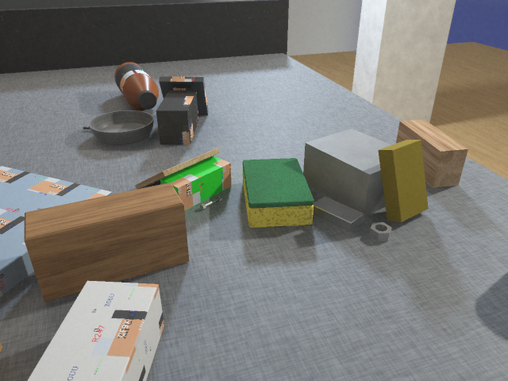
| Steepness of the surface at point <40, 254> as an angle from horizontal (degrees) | 90 |
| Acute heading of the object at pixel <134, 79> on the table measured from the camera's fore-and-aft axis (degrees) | 24 |
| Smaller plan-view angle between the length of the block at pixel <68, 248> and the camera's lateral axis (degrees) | 25 |
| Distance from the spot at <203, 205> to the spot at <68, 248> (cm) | 16.7 |
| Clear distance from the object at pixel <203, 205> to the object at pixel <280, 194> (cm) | 2.6 |
